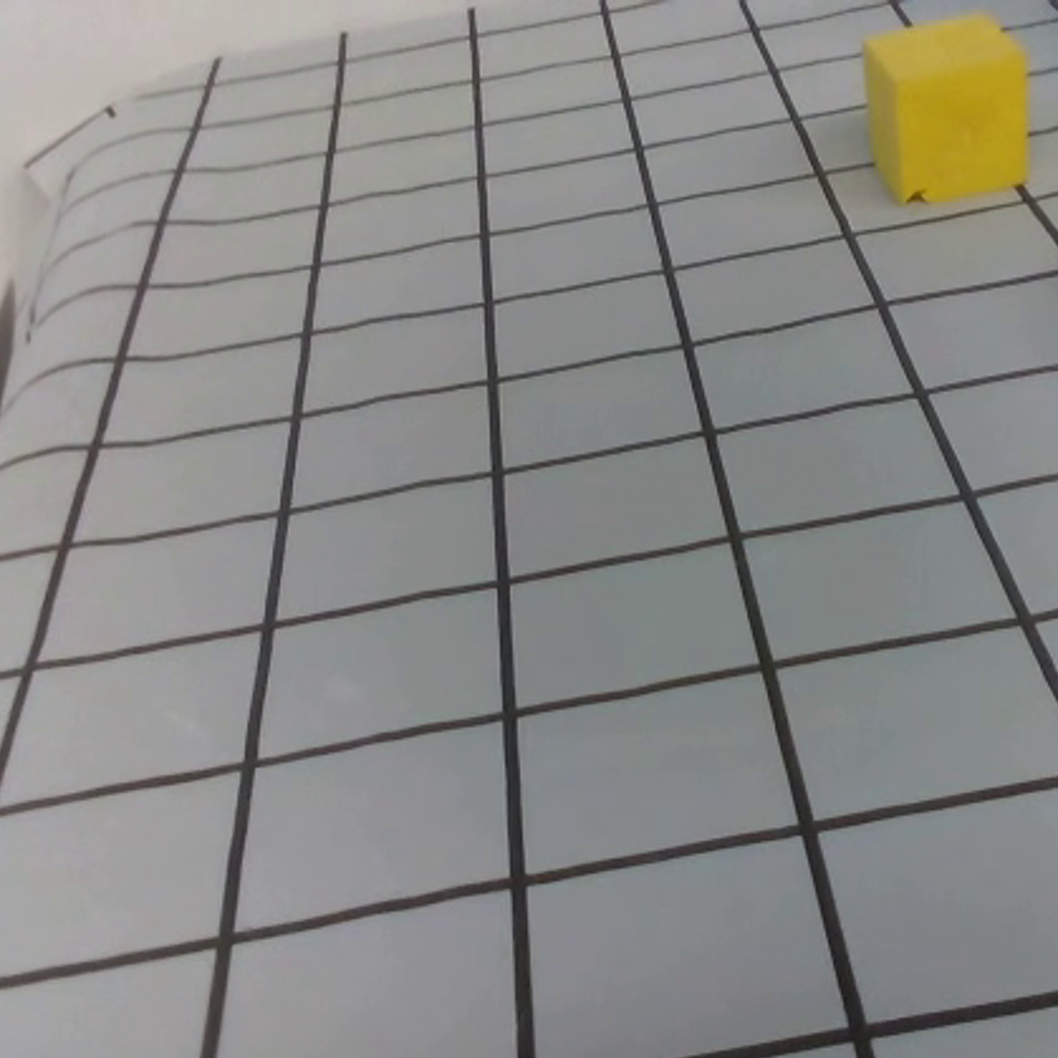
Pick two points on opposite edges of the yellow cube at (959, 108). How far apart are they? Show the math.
Real span ≈ 4.5 cm
Edge pixels: (869, 116), (1028, 102)
Span in pixels = √((1028 - 869)² + (116 - 102)²) = 160 px
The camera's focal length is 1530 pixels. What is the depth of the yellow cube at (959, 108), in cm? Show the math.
Depth = focal length × real span / span in pixels = 1530 × 4.5 / 160 = 43.0 cm
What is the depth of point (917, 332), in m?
0.383
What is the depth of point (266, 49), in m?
0.617
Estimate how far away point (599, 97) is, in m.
0.532
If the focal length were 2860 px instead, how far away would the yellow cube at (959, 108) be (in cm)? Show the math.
Depth = focal length × real span / span in pixels = 2860 × 4.5 / 160 = 80.4 cm
